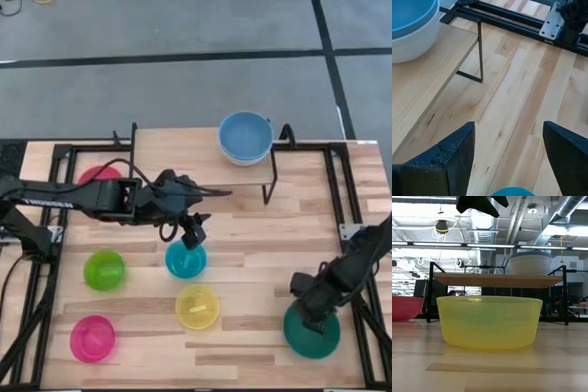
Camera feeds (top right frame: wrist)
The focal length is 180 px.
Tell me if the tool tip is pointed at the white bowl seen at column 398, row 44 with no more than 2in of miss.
no
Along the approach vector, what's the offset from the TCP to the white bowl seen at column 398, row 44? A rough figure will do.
0.14m
